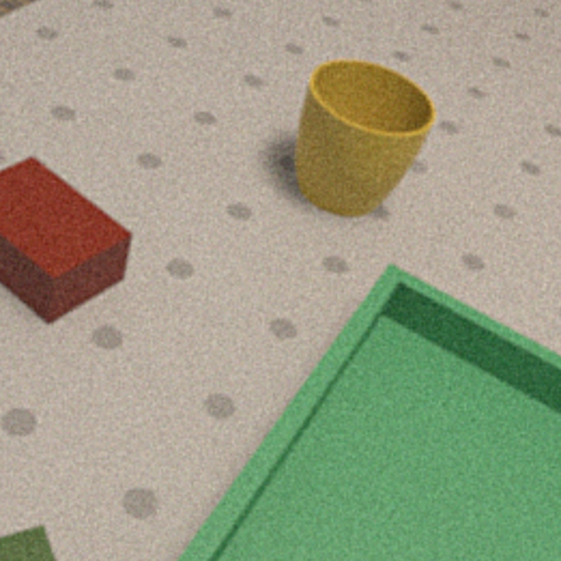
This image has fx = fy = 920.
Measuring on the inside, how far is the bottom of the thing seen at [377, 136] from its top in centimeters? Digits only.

4.6

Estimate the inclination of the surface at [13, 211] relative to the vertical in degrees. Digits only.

90

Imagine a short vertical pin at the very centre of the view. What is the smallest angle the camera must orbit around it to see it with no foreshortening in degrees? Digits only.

42

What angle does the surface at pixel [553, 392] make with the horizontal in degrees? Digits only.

90

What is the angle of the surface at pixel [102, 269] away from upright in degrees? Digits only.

0

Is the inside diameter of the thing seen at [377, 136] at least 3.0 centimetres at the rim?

yes

